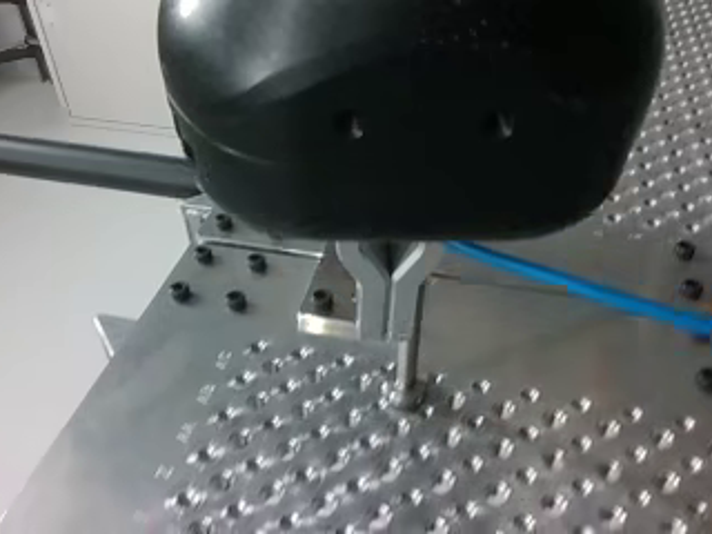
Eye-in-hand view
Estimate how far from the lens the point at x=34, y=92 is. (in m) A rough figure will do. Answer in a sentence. In camera coordinates, the point at x=34, y=92 has a depth of 2.0 m.
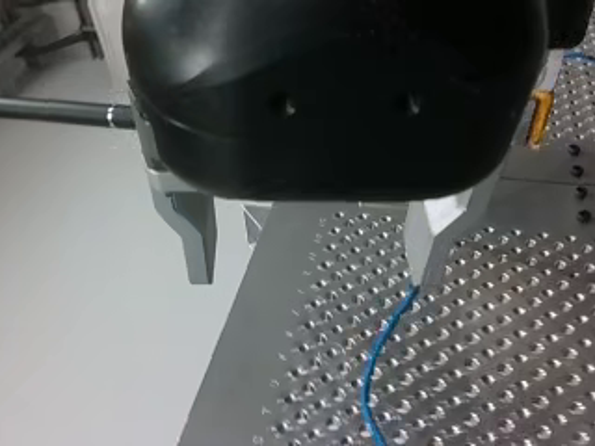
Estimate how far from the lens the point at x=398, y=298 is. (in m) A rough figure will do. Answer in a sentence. In camera coordinates, the point at x=398, y=298 has a depth of 0.4 m.
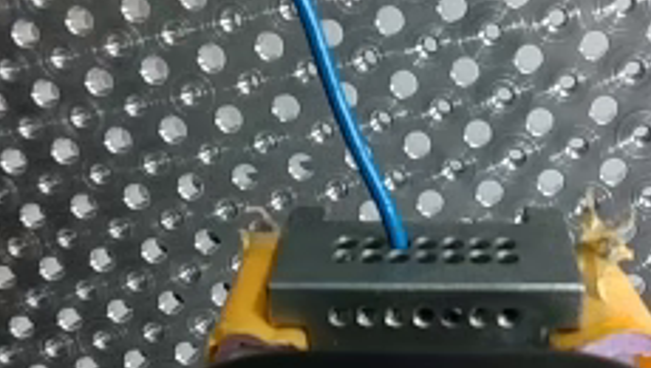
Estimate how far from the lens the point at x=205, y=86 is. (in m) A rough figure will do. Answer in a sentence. In camera coordinates, the point at x=205, y=86 has a depth of 0.3 m.
